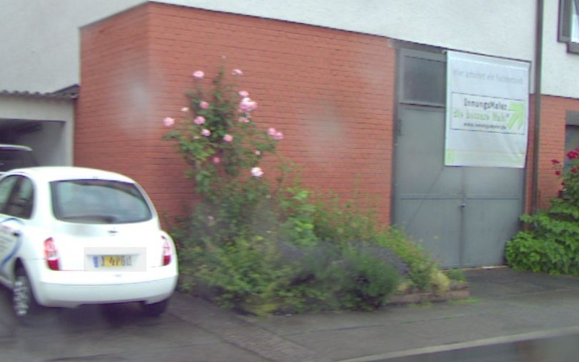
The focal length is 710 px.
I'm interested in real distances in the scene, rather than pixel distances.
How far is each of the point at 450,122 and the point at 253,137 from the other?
5273 millimetres

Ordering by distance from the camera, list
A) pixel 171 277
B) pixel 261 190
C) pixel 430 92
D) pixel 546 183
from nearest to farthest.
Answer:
pixel 171 277 → pixel 261 190 → pixel 430 92 → pixel 546 183

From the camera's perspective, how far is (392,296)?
951cm

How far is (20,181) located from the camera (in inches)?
263

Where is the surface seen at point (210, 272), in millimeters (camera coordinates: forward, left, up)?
(8231, 929, -1012)

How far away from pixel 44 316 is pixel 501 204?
33.6 ft

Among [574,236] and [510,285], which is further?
[574,236]

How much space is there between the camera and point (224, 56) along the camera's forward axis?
10.2m

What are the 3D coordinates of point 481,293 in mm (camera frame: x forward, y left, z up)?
(10787, -2664, -1546)

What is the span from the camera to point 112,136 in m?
10.0

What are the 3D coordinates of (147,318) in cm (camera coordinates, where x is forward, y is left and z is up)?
(703, 143, -133)

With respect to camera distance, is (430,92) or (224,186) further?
(430,92)

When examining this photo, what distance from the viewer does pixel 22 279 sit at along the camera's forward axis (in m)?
6.59

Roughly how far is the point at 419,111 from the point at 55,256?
7948 mm

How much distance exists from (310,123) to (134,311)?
5.09m

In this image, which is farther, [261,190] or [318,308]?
[261,190]

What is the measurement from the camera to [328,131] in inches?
456

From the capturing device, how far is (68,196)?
691 centimetres

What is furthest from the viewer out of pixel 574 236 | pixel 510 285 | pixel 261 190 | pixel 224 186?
pixel 574 236

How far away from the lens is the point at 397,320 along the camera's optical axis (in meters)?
8.55

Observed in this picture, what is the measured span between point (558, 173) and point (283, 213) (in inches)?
263

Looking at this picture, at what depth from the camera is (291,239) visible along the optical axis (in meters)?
9.11

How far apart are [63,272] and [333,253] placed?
3.45 metres
